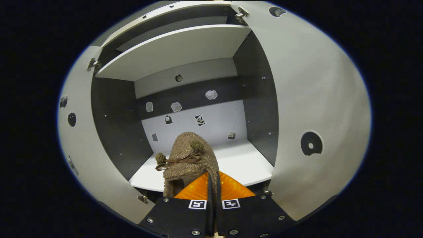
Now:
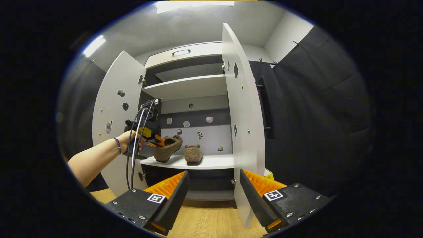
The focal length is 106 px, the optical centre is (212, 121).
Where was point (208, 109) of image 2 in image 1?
[206, 79]
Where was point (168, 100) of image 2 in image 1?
[143, 76]
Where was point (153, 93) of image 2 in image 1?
[114, 73]
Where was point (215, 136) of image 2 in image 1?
[224, 118]
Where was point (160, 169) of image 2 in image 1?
hidden
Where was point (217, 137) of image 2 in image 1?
[226, 120]
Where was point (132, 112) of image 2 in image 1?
[86, 123]
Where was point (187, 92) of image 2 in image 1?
[168, 56]
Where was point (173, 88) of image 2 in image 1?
[143, 55]
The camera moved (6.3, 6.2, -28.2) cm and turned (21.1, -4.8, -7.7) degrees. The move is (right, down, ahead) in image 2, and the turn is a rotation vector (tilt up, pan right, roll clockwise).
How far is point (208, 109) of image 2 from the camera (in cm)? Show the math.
Match in image 1: (206, 79)
Lens distortion: too large to triangulate
Depth by eye ≈ 79.1 cm
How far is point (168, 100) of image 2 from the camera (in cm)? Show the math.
Match in image 1: (143, 76)
Lens distortion: too large to triangulate
Depth by eye ≈ 81.1 cm
